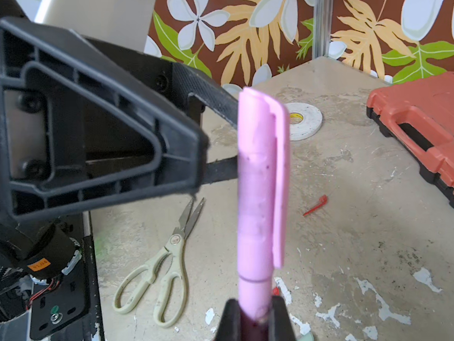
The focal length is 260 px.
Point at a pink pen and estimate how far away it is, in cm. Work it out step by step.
Position in the image: (262, 114)
Edges: (237, 243), (284, 243)
Size in the image = 284 - 237 = 47 px
Real size ≈ 1.5 cm
Depth = focal length × real size / size in the image = 260 × 1.5 / 47 = 8.3 cm
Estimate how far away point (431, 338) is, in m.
0.28
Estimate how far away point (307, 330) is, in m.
0.30
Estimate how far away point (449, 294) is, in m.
0.31
